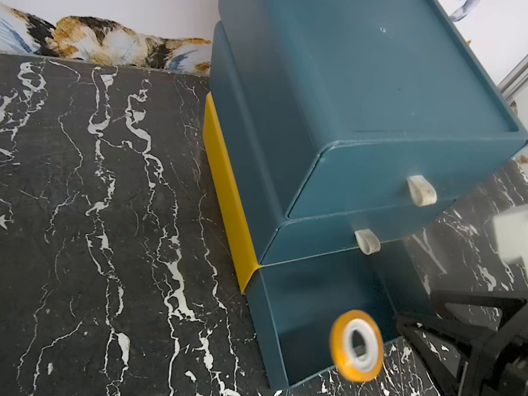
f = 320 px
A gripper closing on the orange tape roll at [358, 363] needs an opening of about 0.047 metres.
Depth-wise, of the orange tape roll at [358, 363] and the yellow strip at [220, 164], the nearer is the orange tape roll.
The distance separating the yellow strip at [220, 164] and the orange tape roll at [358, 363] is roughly 0.229 metres.
